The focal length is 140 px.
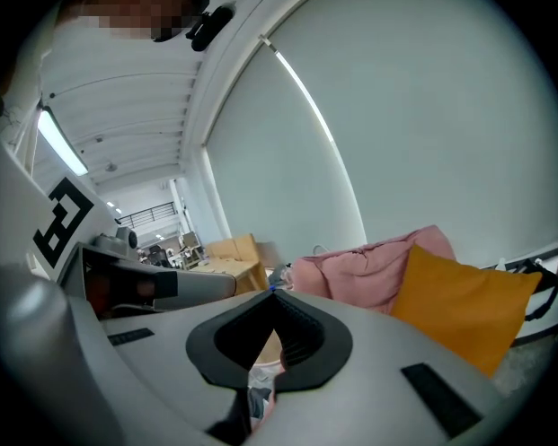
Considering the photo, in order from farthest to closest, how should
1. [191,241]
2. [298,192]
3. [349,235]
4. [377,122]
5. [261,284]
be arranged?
[191,241], [261,284], [298,192], [349,235], [377,122]

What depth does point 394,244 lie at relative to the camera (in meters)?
0.434

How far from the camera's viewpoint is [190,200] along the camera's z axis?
2.437m

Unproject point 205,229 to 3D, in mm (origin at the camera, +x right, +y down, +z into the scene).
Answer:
(-1299, 115, 2224)

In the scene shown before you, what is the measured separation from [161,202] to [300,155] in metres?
4.722

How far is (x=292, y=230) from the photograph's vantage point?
3.763 ft

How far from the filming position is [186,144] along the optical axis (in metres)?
1.679

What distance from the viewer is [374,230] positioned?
26.64 inches

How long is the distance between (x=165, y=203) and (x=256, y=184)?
13.680 ft

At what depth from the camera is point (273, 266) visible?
1492 millimetres

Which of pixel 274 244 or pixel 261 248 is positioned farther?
pixel 261 248

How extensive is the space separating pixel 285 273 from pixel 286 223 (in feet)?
1.385

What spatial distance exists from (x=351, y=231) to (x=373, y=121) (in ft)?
2.139

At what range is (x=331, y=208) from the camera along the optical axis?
866 mm

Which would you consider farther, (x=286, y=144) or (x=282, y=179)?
(x=282, y=179)

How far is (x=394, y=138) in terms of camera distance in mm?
466

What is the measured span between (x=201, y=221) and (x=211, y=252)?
65.7 centimetres

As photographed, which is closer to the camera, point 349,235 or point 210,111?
point 349,235

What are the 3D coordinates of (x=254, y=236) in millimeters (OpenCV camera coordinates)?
(-278, 155, 1538)

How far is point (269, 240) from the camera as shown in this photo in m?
1.388

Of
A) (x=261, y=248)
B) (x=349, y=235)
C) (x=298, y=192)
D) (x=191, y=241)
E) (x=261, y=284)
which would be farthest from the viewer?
(x=191, y=241)

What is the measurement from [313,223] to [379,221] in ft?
1.511

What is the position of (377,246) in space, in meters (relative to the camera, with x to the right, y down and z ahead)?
(0.399, 0.096, 0.475)
